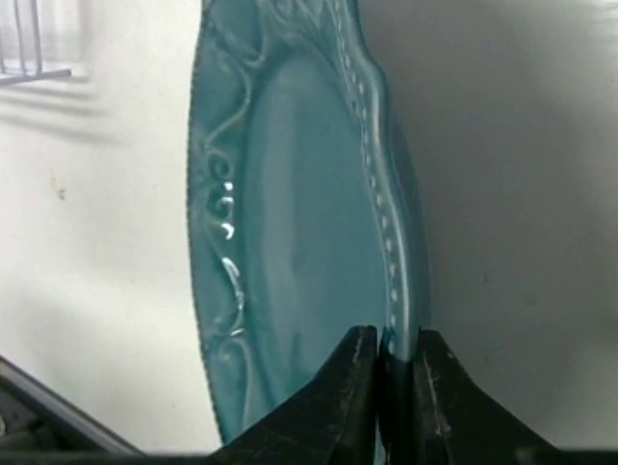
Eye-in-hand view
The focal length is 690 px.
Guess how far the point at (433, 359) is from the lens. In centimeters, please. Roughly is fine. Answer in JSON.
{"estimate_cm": 12}

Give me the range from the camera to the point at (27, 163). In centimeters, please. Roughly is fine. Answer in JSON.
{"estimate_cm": 45}

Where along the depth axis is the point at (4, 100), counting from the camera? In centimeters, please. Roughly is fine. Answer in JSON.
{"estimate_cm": 46}

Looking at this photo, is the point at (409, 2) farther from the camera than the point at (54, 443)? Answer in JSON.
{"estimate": false}

